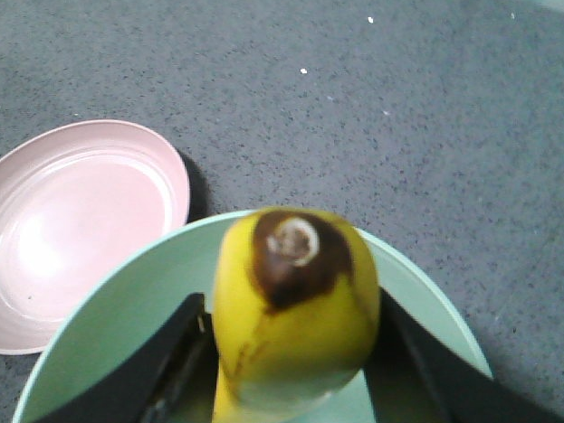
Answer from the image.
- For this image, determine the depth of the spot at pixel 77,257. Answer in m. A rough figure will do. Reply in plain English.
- Looks like 0.34m.
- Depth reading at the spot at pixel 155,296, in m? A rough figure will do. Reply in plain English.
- Looks like 0.24m.
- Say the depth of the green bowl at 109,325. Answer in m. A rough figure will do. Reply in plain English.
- That's 0.23m.
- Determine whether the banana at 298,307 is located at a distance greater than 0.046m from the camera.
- yes
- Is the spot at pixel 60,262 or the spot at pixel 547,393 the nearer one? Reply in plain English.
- The spot at pixel 547,393 is nearer the lens.
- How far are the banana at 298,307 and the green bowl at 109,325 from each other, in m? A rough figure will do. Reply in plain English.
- Around 0.18m.
